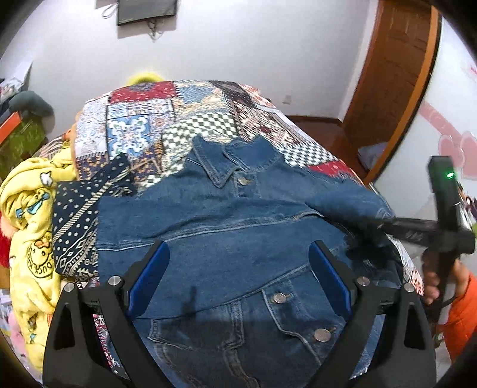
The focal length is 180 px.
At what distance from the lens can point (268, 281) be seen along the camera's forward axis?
21.1 centimetres

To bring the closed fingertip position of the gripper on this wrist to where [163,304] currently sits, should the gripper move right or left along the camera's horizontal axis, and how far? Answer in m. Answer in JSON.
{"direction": "left", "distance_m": 0.092}

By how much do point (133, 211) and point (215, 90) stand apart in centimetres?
48.0

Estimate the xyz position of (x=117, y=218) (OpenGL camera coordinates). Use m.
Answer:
(-0.184, -0.038, -0.232)

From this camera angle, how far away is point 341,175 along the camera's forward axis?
15.70 inches

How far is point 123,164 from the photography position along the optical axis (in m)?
0.374

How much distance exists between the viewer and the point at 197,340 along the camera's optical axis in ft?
0.501

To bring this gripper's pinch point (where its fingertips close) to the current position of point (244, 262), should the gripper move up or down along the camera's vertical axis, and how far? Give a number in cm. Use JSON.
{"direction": "down", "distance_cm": 5.5}

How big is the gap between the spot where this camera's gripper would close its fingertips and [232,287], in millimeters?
109

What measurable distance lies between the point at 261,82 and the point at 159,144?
1296 millimetres

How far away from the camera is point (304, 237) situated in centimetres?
26.7

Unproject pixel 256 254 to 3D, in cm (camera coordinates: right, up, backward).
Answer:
(2.3, -8.2, -23.5)

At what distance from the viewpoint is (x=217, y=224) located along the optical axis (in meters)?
0.259

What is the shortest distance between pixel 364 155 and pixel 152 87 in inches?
66.46

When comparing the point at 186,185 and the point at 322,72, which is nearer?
the point at 186,185

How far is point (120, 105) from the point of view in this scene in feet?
1.362

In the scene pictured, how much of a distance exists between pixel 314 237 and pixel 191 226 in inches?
7.51

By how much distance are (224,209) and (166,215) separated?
8.7 centimetres

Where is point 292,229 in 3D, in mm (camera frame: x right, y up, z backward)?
(83, -57, -275)

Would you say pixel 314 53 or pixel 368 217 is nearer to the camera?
pixel 368 217

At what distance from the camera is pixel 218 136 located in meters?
0.426

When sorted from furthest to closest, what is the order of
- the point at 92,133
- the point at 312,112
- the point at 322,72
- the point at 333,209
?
the point at 312,112 > the point at 322,72 > the point at 92,133 > the point at 333,209

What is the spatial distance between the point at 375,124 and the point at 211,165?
191.4cm

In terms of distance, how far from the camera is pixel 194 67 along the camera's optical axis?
1.060m

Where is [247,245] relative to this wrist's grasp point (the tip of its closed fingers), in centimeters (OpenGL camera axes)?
(1.2, -3.7, -11.2)

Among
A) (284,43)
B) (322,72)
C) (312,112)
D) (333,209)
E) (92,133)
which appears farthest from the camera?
(312,112)
